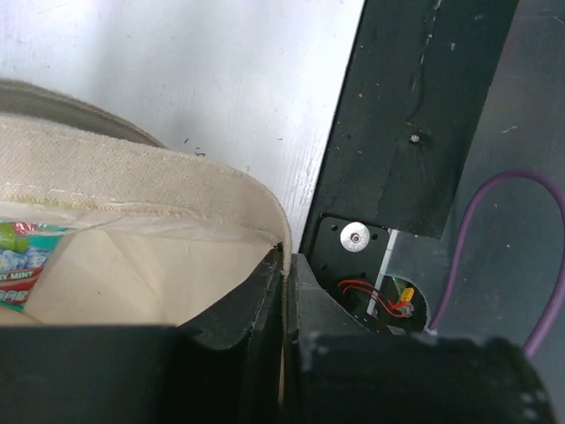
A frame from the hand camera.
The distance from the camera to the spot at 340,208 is 0.361 m.
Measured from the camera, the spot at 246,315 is 0.085 m away.
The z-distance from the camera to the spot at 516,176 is 0.363 m.
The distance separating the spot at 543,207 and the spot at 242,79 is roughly 0.320 m.
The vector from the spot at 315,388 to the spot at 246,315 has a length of 0.056 m.
